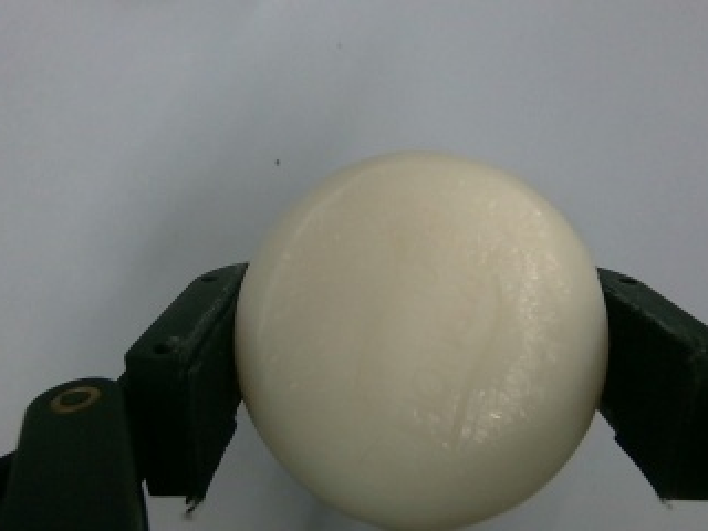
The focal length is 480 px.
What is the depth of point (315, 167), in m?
0.154
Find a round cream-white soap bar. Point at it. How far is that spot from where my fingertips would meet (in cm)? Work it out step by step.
Where the fingertips would meet: at (410, 297), depth ≈ 11.4 cm
Round cream-white soap bar: at (423, 317), depth ≈ 7.3 cm
Forward = object depth − fingertip depth = 7.3 − 11.4 = -4.1 cm
Right of the fingertips ≈ -0.1 cm
Down from the fingertips ≈ 0.0 cm
Total distance = √(forward² + right² + down²) = √((-4.1)² + (-0.1)² + 0.0²) = 4.1 cm
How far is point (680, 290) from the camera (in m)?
0.147
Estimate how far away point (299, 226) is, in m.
0.078
